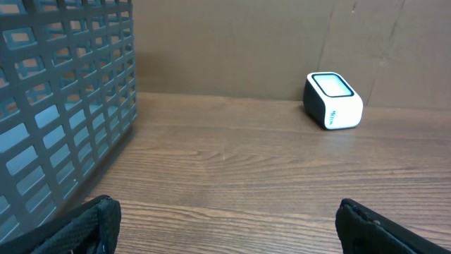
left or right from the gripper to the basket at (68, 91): left
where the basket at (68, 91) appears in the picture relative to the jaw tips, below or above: above
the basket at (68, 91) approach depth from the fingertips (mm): 154
